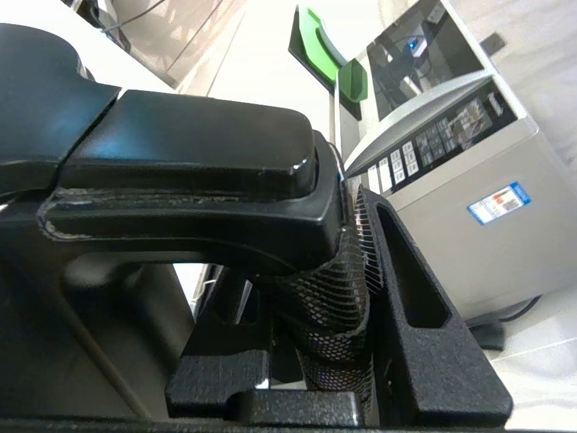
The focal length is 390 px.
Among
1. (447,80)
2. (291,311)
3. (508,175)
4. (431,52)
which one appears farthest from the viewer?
(431,52)

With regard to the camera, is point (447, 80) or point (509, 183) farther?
point (447, 80)

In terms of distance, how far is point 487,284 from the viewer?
61.1cm

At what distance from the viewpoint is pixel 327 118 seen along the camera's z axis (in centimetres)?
79.8

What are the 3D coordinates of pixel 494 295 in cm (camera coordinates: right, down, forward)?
(33.7, 12.9, 63.1)

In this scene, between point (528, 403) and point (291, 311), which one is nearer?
point (291, 311)

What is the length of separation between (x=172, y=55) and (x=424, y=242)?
137.1 centimetres

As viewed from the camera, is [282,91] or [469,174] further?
[282,91]

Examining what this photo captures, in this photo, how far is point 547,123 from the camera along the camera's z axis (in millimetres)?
827

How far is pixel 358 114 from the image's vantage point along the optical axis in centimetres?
71.6

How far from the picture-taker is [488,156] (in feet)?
1.46

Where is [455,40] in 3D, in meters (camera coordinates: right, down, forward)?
(0.251, -0.263, 0.579)

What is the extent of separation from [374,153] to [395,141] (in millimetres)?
38

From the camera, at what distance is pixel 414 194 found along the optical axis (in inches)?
19.42

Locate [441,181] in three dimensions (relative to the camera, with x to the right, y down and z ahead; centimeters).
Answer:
(18.7, -4.2, 47.5)

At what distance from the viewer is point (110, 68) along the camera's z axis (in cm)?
42.3

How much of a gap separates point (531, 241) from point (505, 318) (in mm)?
196

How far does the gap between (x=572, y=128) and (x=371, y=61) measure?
0.43 m

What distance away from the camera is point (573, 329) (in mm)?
597

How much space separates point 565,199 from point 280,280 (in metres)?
0.53

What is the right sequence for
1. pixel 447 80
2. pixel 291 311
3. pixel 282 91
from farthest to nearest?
1. pixel 282 91
2. pixel 447 80
3. pixel 291 311

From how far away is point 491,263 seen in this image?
573 millimetres

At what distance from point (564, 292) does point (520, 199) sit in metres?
0.27
